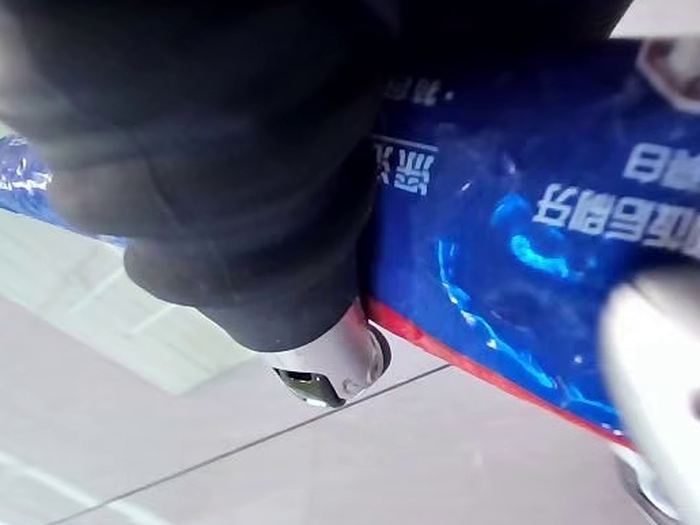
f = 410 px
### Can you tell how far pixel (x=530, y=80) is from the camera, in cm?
5.7 centimeters

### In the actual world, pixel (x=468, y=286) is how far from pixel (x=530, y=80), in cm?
3.3 centimeters

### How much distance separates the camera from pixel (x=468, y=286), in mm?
72 millimeters

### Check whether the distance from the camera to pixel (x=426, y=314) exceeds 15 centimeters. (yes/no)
no

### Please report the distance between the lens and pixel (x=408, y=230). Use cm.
7.9 centimeters

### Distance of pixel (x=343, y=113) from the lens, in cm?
6.0 centimeters

